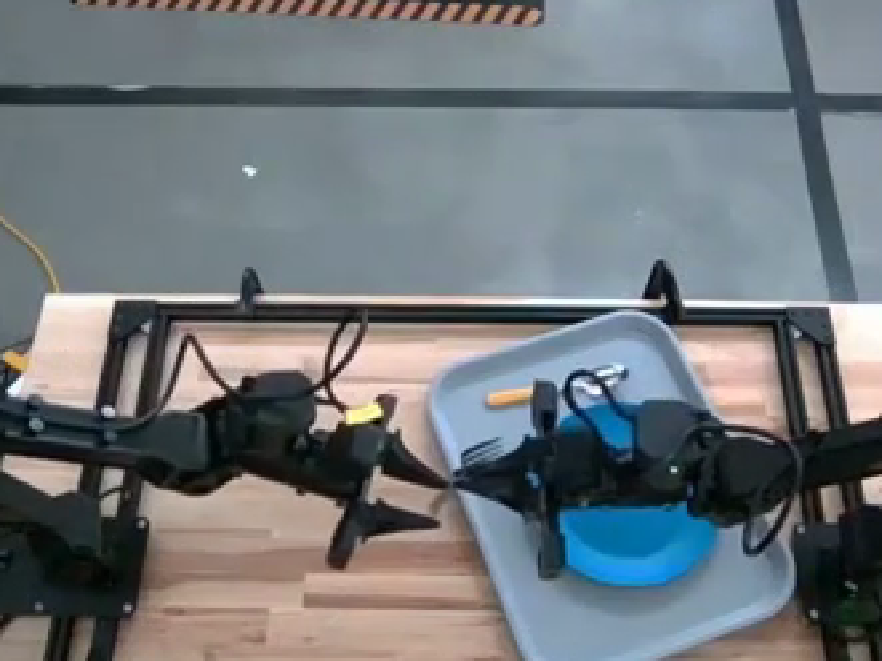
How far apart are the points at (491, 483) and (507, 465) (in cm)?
2.3
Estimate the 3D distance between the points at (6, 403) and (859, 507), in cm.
83.5
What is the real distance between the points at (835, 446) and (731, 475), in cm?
9.1
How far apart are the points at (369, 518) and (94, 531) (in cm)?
32.7
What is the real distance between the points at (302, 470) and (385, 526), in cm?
10.3
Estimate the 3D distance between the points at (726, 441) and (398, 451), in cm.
31.6
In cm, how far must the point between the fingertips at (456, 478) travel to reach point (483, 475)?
2.5
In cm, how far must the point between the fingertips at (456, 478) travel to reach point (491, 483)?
3.5
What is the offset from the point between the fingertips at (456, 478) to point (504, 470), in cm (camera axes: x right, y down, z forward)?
4.5, -0.8, -0.6
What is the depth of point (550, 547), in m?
0.746
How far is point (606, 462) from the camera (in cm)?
77.6
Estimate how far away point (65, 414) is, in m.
0.731
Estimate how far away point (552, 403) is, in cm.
79.2
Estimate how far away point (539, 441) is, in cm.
78.9
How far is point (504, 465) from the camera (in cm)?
78.9
